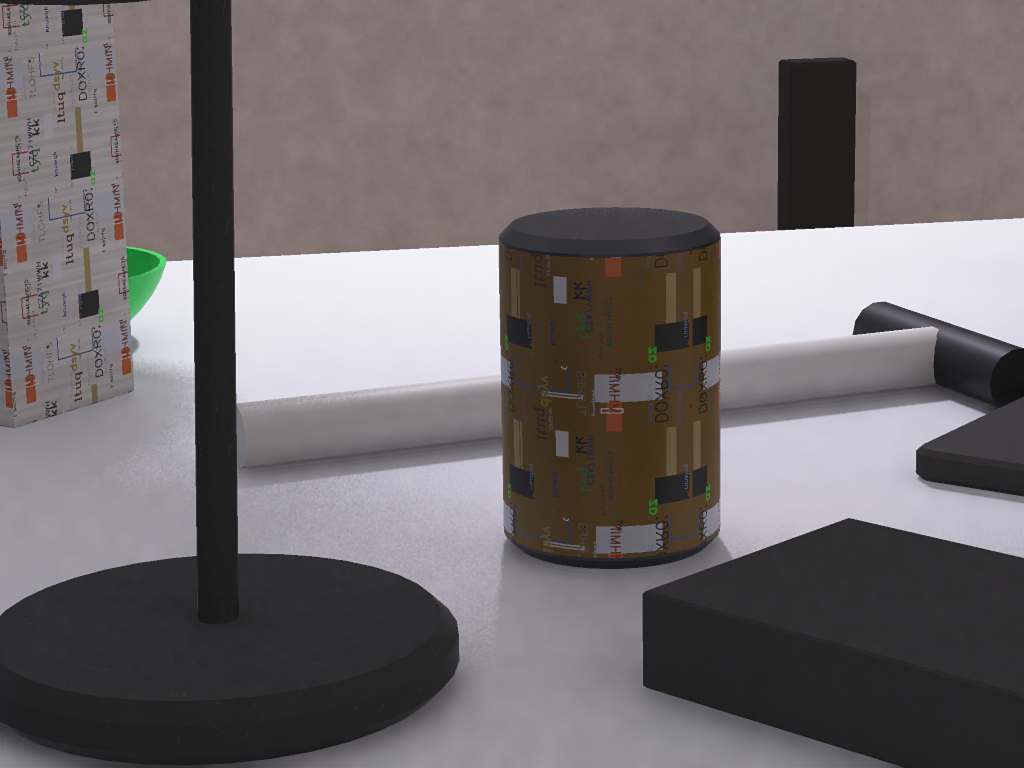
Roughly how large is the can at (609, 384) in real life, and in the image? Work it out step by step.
Actual size ≈ 12.4 cm
Endpoints: (609, 207), (609, 568)
Size in pixels = 568 - 207 = 361 px
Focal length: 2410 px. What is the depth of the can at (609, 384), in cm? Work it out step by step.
Distance from the camera = focal length · actual size / size in pixels = 2410 · 12.4 / 361 = 82.8 cm
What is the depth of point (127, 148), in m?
4.11
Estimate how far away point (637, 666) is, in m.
0.70
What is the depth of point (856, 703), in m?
0.63
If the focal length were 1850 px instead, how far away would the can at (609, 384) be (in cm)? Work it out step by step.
Distance from the camera = focal length · actual size / size in pixels = 1850 · 12.4 / 361 = 63.5 cm
